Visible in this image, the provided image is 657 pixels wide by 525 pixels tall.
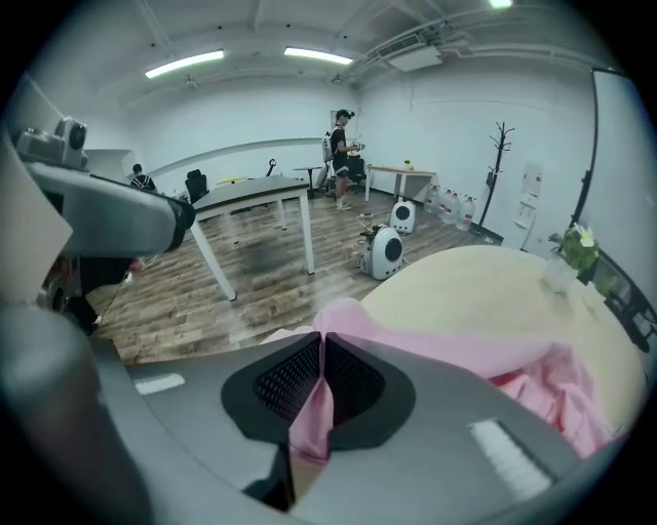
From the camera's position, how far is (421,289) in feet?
0.634

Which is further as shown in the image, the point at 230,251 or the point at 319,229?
the point at 319,229

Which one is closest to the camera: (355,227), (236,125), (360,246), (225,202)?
(225,202)

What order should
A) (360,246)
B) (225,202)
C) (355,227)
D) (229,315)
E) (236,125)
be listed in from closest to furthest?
(225,202)
(229,315)
(360,246)
(355,227)
(236,125)

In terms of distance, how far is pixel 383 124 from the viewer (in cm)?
294.9

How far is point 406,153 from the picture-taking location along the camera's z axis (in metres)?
2.756

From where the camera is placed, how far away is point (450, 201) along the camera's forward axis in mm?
2118

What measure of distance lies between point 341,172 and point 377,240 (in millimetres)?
1829

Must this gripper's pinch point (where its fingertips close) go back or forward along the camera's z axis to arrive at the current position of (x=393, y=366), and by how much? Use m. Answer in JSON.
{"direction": "back", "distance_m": 0.045}

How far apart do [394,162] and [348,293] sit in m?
3.478

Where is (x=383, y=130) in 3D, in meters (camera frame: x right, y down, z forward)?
(1.414, -3.104, 3.030)

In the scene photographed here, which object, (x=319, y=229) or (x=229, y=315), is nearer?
(x=229, y=315)

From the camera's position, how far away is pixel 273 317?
1.011 meters

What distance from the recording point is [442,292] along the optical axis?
18.4 cm

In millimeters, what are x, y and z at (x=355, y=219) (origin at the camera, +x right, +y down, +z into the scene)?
(472, -593, 2353)

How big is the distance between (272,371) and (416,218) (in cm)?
284.4

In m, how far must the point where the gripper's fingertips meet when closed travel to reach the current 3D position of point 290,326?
0.957

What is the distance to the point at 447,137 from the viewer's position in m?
1.882

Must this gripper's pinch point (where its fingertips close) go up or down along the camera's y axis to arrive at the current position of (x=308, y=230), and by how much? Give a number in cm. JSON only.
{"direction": "up", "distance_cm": 25.9}

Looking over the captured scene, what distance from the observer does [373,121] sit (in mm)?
3170

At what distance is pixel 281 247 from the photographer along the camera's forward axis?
1.772 metres

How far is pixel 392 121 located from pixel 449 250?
416.1 centimetres

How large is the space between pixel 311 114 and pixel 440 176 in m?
3.368

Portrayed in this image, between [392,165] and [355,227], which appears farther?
[392,165]

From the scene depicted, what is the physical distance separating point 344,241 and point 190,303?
5.565ft

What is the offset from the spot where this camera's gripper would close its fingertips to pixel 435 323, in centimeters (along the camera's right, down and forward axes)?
(13.4, 2.3, 4.3)

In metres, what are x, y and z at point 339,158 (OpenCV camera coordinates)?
(0.225, -1.606, 2.249)
